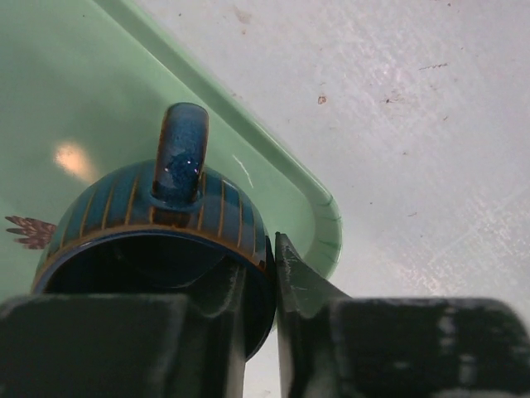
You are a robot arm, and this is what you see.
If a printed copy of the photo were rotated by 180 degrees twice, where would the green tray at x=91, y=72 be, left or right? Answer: left
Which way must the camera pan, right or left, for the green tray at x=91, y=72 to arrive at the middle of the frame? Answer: left
